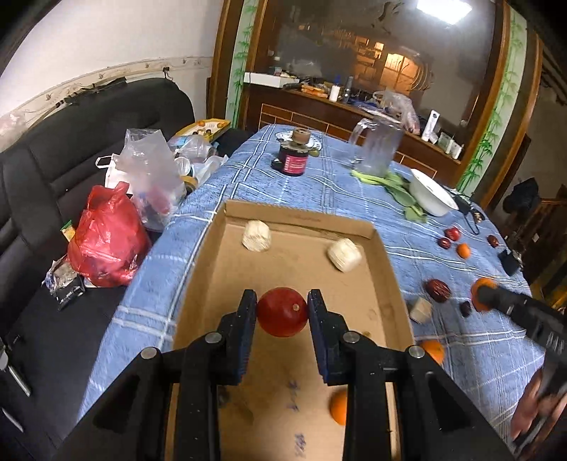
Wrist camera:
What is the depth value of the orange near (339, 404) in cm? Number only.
13.2
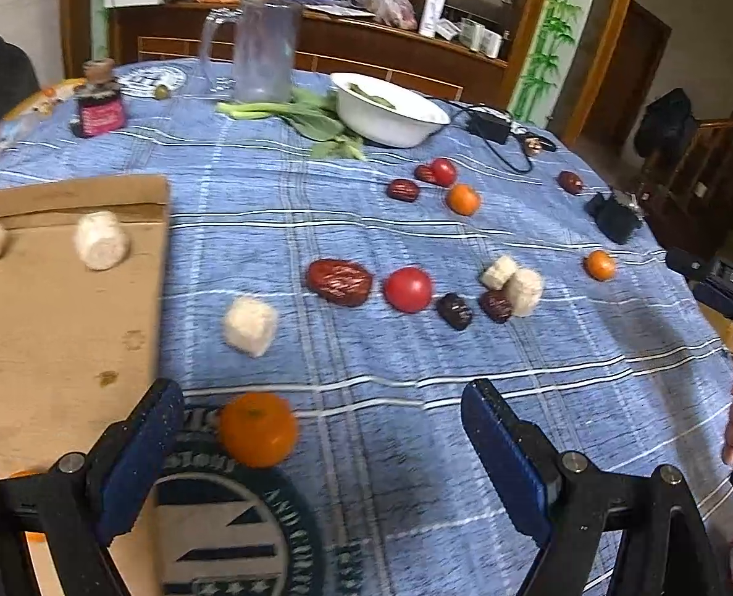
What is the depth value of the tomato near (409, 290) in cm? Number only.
24.3
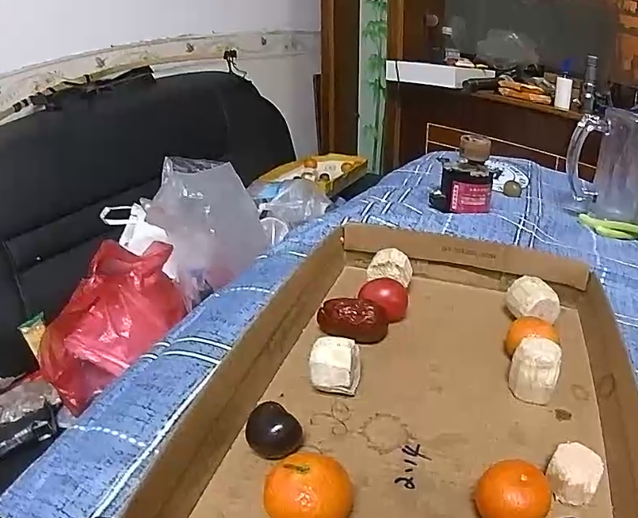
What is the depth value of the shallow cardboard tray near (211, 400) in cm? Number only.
21.3
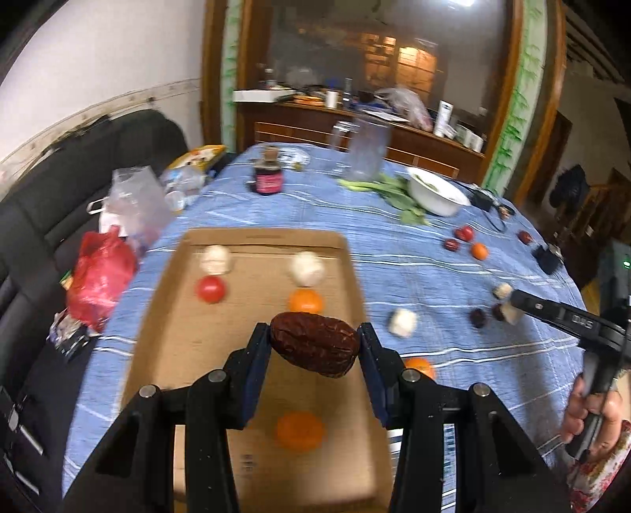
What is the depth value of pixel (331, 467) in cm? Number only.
14.3
